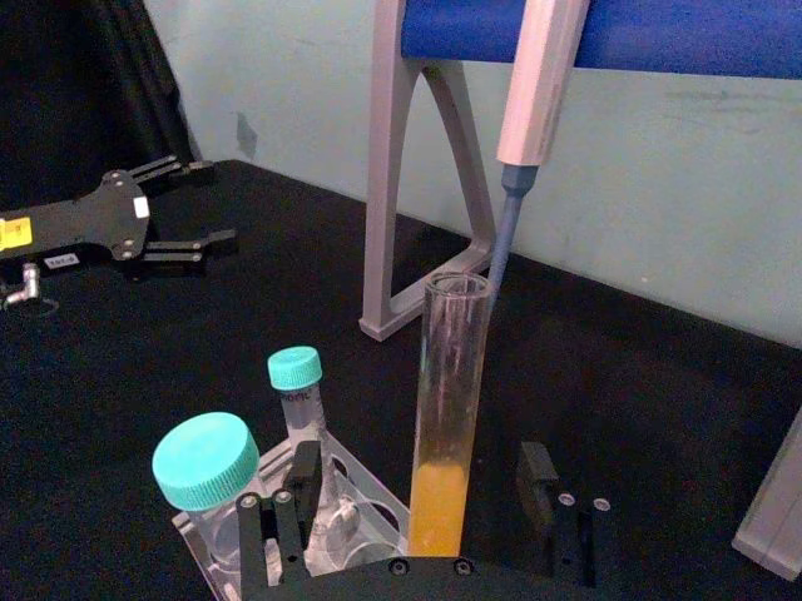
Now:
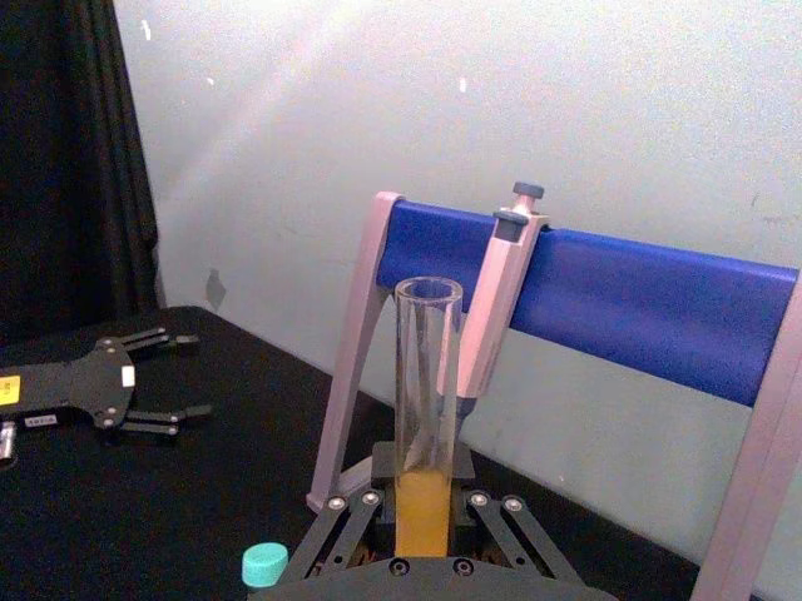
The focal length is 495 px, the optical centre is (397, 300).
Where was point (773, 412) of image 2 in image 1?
out of view
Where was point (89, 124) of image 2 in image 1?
out of view
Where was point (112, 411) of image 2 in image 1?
[129, 243]
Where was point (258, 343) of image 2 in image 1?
[298, 185]
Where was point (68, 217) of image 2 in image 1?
[80, 79]
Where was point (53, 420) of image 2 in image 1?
[73, 259]
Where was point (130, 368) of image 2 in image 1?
[143, 199]
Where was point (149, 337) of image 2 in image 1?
[160, 167]
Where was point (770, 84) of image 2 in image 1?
out of view
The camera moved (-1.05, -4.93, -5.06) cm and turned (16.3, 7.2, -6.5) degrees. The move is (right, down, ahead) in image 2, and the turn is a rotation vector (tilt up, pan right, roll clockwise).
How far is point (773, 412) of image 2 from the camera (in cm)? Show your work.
In image 1: out of view, so can't triangulate
Estimated depth ≈ 22.3 cm
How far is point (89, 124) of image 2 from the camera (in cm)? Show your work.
In image 1: out of view, so can't triangulate
Estimated depth ≈ 84.5 cm
